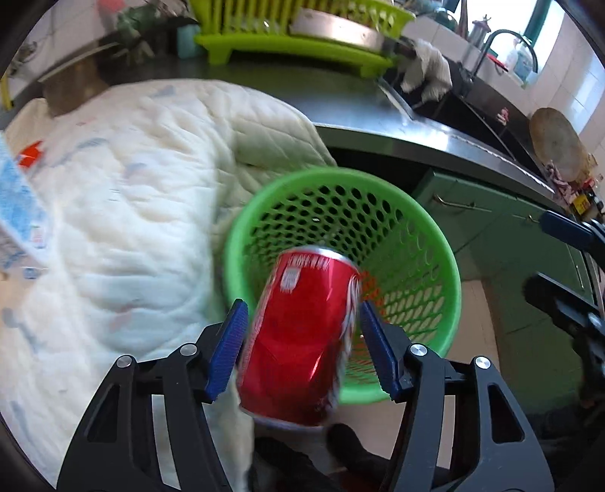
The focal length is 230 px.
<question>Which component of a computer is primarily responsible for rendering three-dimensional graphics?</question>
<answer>The graphics processing unit (GPU)</answer>
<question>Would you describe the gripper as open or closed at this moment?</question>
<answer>The gripper is partly open, with its fingers on either side of a can.</answer>
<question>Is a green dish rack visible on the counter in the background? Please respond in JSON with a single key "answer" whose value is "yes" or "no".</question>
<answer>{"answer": "yes"}</answer>
<question>Please give distance of the point at column 247, row 151 from the dented red soda can near column 302, row 337. Roughly is fine. Reply in plain English.</question>
<answer>The real-world distance between the point at column 247, row 151 and the dented red soda can near column 302, row 337 is approximately 213 mm.</answer>
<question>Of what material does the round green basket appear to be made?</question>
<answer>Plastic</answer>
